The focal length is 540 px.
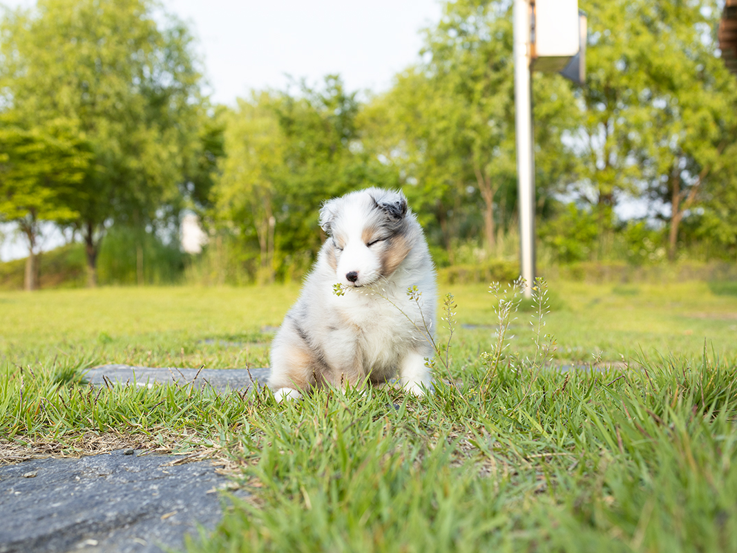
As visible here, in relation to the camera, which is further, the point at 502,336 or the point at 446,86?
the point at 446,86

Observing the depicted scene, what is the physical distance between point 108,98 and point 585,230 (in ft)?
64.9

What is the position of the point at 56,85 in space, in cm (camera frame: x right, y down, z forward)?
(-1304, -798, 2230)

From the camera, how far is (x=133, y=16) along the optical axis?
76.3 ft

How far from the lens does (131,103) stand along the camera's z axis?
22734 millimetres

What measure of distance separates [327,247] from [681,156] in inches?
803

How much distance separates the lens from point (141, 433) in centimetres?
234

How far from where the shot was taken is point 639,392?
2190mm

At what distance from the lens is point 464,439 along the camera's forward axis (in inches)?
79.1

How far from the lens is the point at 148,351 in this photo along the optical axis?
4.51 metres

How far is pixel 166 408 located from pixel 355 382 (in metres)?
0.90

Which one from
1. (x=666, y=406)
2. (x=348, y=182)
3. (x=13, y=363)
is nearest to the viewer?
(x=666, y=406)

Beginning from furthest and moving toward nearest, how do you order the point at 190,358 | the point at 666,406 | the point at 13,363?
the point at 190,358 > the point at 13,363 > the point at 666,406

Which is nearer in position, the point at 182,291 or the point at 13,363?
the point at 13,363

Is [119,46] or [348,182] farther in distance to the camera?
[119,46]

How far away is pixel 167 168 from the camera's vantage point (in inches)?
898

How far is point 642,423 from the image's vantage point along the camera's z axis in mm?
1825

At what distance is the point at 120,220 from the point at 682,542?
1031 inches

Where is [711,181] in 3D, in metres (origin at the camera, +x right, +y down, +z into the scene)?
(12.26, -3.39, 19.32)

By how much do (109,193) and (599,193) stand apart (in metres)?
20.0

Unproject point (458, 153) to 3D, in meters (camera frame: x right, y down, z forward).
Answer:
(3.10, -4.23, 18.57)

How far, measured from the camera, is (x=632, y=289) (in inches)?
536

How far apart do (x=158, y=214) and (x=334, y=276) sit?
25.2m
